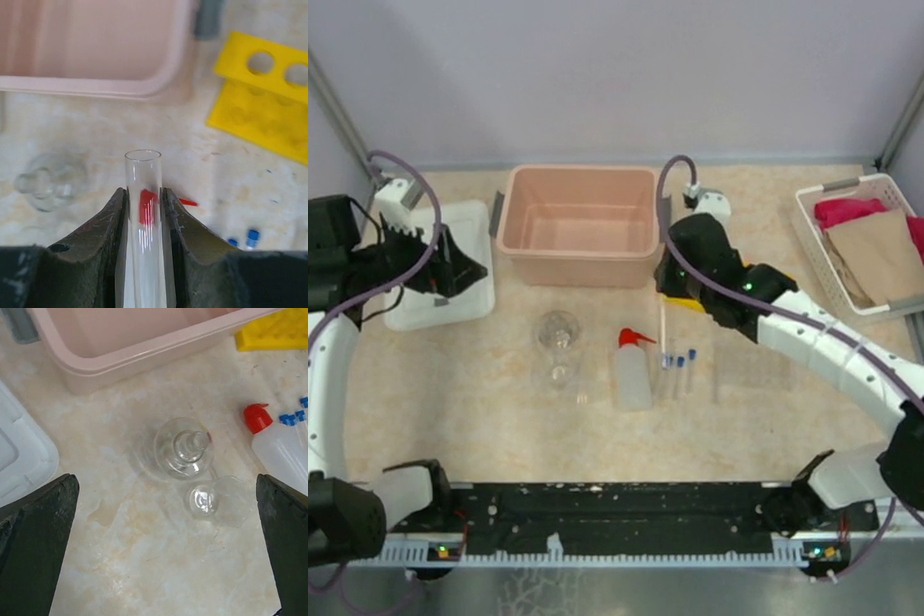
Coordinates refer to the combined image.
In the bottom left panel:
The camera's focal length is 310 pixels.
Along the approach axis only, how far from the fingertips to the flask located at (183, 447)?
14.5 cm.
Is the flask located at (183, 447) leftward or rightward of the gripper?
Right.
